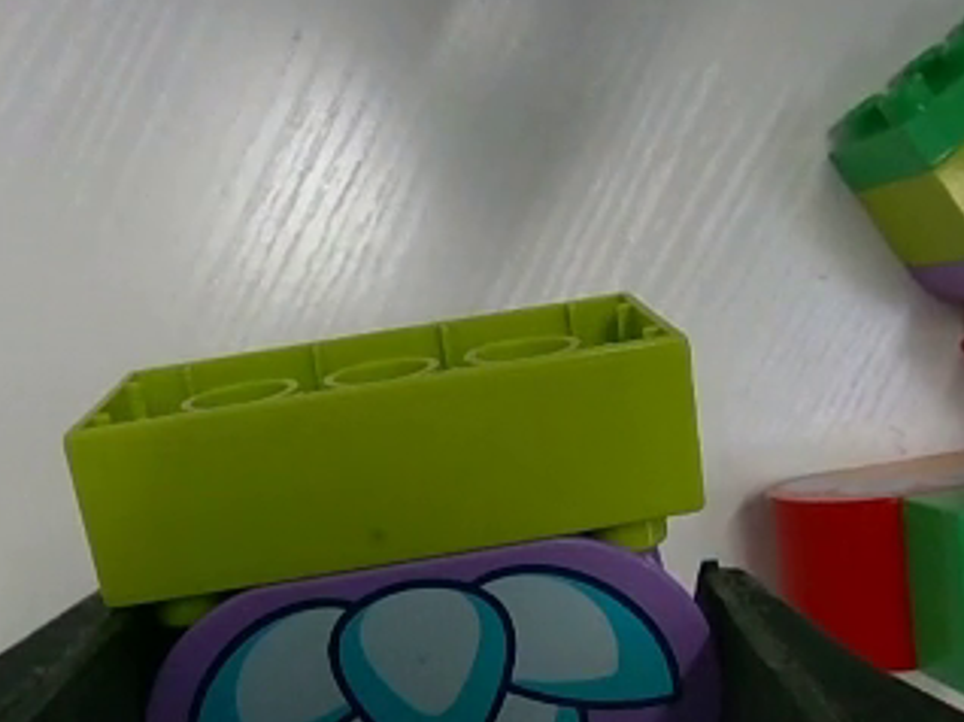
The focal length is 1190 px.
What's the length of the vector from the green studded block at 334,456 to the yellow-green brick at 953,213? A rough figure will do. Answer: around 6 inches
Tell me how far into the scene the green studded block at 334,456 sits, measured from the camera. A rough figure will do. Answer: around 5 inches
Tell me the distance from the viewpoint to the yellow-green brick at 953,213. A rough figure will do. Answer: around 8 inches
